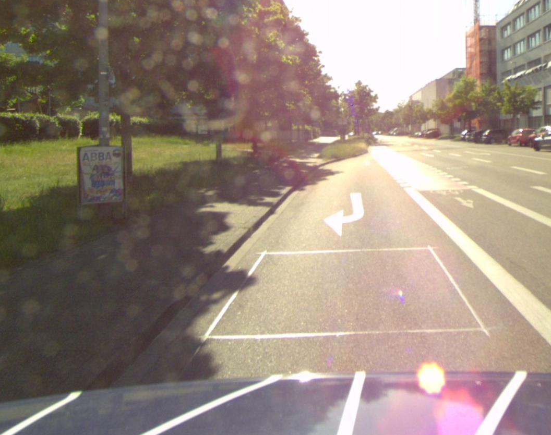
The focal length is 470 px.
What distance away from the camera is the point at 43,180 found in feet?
56.4

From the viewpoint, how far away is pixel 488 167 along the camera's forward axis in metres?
17.8

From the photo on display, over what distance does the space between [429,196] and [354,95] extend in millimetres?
49300

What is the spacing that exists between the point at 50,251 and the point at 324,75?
134 feet

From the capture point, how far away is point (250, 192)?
12681 millimetres

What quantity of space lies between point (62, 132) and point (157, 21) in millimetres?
30632

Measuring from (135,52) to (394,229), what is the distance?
6197 mm

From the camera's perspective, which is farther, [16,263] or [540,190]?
[540,190]

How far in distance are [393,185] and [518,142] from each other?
2846cm

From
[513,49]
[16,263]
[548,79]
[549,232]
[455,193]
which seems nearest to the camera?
[16,263]

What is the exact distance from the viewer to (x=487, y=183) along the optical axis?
1310cm

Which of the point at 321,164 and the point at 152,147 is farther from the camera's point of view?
the point at 152,147

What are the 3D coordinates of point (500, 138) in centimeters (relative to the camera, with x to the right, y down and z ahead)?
(2244, -756, 4356)

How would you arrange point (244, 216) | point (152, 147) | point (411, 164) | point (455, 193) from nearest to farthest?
point (244, 216) < point (455, 193) < point (411, 164) < point (152, 147)

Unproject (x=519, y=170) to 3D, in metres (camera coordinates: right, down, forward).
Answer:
(8.94, -1.59, 16.00)

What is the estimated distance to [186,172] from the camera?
58.2 ft

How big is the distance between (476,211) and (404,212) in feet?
4.69

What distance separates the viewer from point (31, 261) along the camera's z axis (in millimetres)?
6246

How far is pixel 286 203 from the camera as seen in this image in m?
11.5

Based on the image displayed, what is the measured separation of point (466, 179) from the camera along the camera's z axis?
1457 centimetres

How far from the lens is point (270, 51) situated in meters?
19.7

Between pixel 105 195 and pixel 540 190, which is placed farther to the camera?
pixel 540 190

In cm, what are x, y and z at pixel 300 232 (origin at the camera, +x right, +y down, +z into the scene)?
(50, 23, 819)
